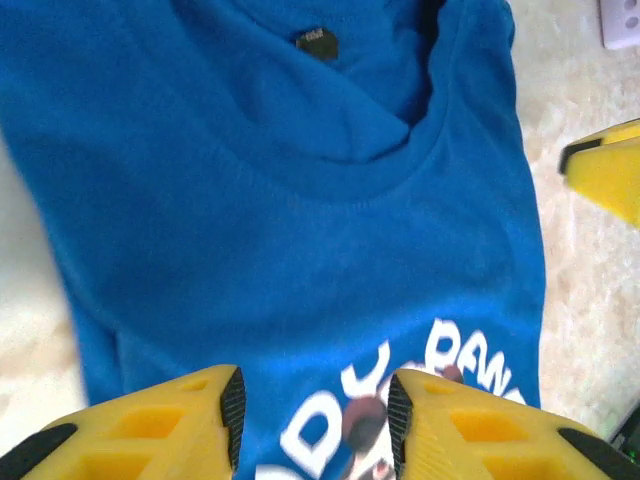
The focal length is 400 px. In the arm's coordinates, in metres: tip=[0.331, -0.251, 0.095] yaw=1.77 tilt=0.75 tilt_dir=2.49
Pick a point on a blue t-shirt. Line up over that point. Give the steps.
Blue t-shirt: pixel (310, 222)
Going straight down, the gripper lands at: (227, 341)
Gap right in the picture ≈ 0.036 m
Gap up in the picture ≈ 0.043 m
Picture right, in the arm's axes = (cos(yaw), sin(yaw)) = (cos(1.77), sin(1.77)) = (-0.198, 0.980)
Picture up, in the arm's axes = (-sin(yaw), cos(yaw)) = (-0.980, -0.198)
Move = gap right * picture right + gap up * picture up = 0.036 * (-0.198, 0.980) + 0.043 * (-0.980, -0.198) = (-0.049, 0.027) m
New position = tip + move = (0.331, -0.251) + (-0.049, 0.027) = (0.282, -0.224) m
Length of the move = sqrt((-0.049)^2 + 0.027^2) = 0.056 m
Lined up to begin with (within 0.02 m)? 0.056 >= 0.02, so no
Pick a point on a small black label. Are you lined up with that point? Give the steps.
Small black label: pixel (318, 42)
Going straight down, the gripper lands at: (227, 341)
Gap right in the picture ≈ 0.038 m
Gap up in the picture ≈ 0.117 m
Picture right, in the arm's axes = (cos(yaw), sin(yaw)) = (cos(1.77), sin(1.77)) = (-0.198, 0.980)
Picture up, in the arm's axes = (-sin(yaw), cos(yaw)) = (-0.980, -0.198)
Move = gap right * picture right + gap up * picture up = 0.038 * (-0.198, 0.980) + 0.117 * (-0.980, -0.198) = (-0.122, 0.014) m
New position = tip + move = (0.331, -0.251) + (-0.122, 0.014) = (0.209, -0.237) m
Length of the move = sqrt((-0.122)^2 + 0.014^2) = 0.123 m
Lined up (within 0.02 m)? 0.123 >= 0.02, so no
